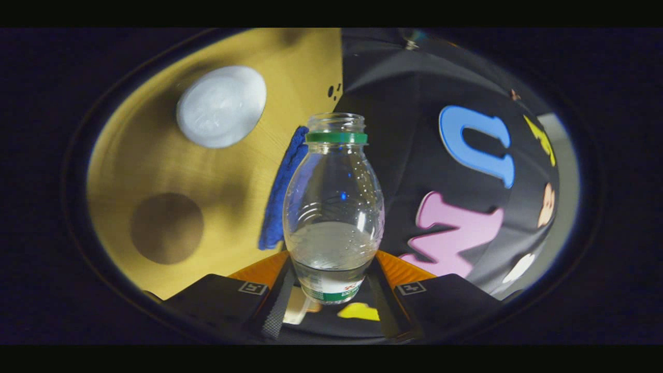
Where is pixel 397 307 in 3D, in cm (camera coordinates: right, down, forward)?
(3.5, 6.6, 5.6)

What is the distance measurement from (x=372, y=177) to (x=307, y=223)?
0.164ft

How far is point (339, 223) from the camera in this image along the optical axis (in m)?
0.088

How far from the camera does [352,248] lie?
0.309ft

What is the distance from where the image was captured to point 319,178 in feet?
0.293

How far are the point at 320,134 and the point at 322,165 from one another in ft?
0.067

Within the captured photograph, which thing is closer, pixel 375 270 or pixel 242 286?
pixel 242 286

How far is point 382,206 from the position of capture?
9.9 centimetres

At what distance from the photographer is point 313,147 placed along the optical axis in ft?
0.297

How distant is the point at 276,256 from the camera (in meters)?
0.126

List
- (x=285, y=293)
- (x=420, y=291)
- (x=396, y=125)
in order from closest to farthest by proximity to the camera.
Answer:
1. (x=420, y=291)
2. (x=285, y=293)
3. (x=396, y=125)

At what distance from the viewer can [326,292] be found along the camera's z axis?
11.1cm

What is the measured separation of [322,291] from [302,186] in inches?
3.95

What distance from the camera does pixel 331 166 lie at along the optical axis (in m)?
0.089

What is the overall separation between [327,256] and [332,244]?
0.035 feet

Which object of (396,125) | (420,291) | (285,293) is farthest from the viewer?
(396,125)

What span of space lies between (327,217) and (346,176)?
2.9 centimetres

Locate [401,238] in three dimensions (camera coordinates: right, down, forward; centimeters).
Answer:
(19.7, 12.7, 39.9)

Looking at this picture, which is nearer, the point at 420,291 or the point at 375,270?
the point at 420,291

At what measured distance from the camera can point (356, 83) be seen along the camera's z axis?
1.325 ft

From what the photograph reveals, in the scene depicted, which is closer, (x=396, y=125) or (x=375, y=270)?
(x=375, y=270)

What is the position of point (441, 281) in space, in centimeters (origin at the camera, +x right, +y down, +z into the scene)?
(6.9, 5.9, 6.3)
